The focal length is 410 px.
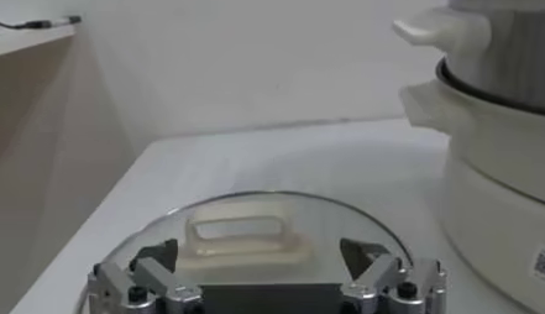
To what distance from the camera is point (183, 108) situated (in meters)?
0.68

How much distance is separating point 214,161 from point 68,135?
0.31 meters

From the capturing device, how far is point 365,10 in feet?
2.00

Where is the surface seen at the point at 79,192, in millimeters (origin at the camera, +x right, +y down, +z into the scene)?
(-368, 67, 746)

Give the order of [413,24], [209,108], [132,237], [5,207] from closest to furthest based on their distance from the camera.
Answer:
[413,24]
[132,237]
[209,108]
[5,207]

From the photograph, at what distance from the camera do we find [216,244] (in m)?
0.34

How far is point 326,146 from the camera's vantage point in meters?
0.59

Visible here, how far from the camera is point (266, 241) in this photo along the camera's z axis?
331 mm

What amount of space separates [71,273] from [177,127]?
1.169ft

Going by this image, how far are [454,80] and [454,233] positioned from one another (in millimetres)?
128

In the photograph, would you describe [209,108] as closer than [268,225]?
No

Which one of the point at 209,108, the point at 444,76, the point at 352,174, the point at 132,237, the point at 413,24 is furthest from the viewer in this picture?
the point at 209,108

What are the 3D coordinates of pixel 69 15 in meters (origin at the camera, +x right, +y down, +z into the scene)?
(-0.329, -0.229, 0.627)

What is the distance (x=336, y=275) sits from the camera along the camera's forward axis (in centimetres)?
34.3

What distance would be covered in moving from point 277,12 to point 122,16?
0.805 feet

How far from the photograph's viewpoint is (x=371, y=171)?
1.667ft

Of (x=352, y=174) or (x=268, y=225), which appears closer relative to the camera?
(x=268, y=225)

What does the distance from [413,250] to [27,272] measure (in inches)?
32.08

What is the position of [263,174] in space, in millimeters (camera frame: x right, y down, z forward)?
(-12, 23, 528)

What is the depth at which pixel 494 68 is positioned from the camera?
0.848 feet

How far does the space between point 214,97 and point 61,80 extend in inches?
10.54

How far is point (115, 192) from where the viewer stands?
52.6 cm

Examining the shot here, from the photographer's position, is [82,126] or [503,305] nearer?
[503,305]
